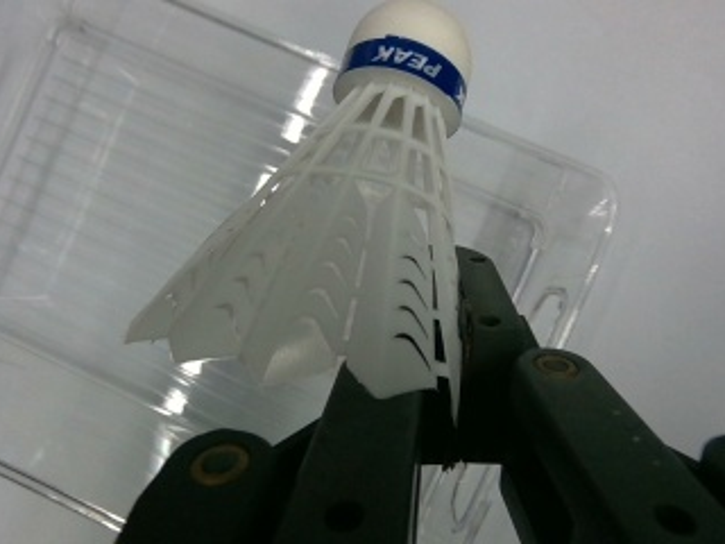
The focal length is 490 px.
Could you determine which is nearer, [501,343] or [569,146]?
[501,343]

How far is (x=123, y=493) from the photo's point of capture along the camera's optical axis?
237mm

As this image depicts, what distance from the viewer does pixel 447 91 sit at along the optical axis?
3.97 inches

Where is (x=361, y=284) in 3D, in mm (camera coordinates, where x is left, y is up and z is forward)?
(0, -2, 82)

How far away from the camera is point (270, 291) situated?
0.086m

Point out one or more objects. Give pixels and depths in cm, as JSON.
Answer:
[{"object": "tray", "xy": [62, 193], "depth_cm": 24.0}, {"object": "white plastic shuttlecock", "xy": [350, 243], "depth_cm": 8.5}]

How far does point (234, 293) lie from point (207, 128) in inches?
6.62

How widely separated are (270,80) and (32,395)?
186mm

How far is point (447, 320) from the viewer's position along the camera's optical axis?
0.276 ft

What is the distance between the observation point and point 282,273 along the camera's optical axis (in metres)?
0.086

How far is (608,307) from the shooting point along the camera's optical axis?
0.694 feet

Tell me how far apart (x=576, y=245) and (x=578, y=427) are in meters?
0.171

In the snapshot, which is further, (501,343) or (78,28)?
(78,28)

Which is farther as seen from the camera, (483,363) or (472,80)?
(472,80)

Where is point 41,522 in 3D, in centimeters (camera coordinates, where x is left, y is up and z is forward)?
(15.0, -11.8, 24.0)

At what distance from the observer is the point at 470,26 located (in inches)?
8.61

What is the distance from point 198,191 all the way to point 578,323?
0.601ft

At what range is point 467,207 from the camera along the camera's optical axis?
218 mm
